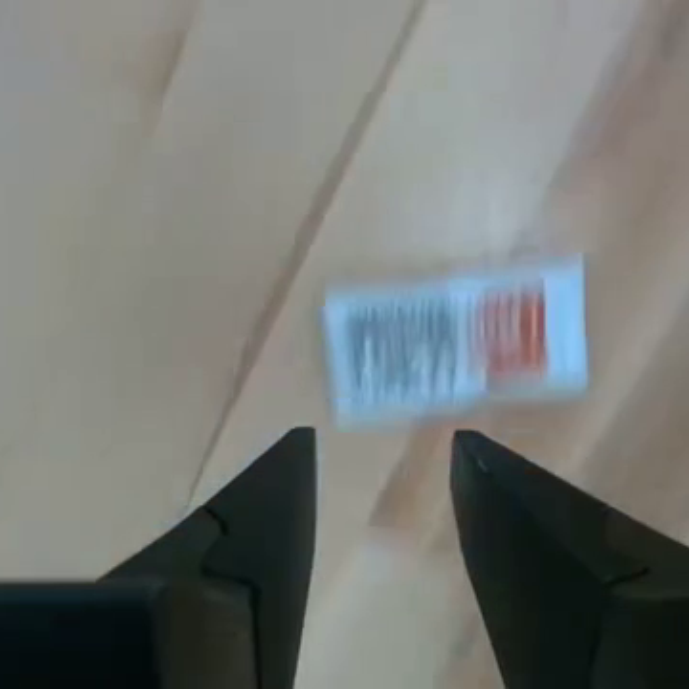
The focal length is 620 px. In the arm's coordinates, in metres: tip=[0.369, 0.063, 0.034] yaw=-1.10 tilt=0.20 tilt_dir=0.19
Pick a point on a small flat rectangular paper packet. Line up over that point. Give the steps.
Small flat rectangular paper packet: at (456, 345)
Spot straight below the gripper: (361, 392)
Error right in the image ≈ 0.023 m
Error up in the image ≈ 0.012 m
Image right, in the arm's axes = (cos(yaw), sin(yaw)) = (cos(-1.10), sin(-1.10)) = (0.454, -0.891)
Image up, in the arm's axes = (-sin(yaw), cos(yaw)) = (0.891, 0.454)
Move = error right · image right + error up · image up = 0.023 · (0.454, -0.891) + 0.012 · (0.891, 0.454) = (0.021, -0.015) m
New position = tip + move = (0.369, 0.063) + (0.021, -0.015) = (0.390, 0.048) m
Distance to move = √(0.021² + (-0.015)²) = 0.026 m
Lined up before moving (within 0.02 m)? 0.026 ≥ 0.02, so no
